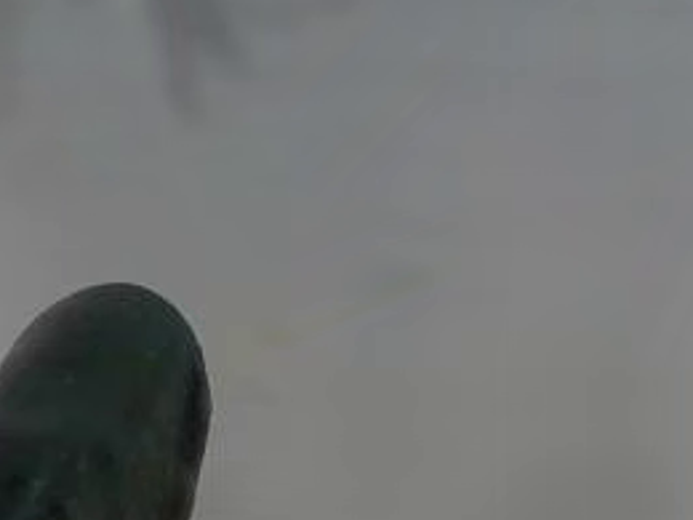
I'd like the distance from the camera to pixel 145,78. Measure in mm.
529 millimetres.
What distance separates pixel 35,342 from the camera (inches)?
3.7 inches.
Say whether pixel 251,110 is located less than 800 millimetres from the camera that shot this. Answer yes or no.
Yes.
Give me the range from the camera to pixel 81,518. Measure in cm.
7.1 centimetres.
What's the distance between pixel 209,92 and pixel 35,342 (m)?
0.453 metres.
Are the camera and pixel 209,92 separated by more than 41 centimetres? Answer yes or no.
Yes.
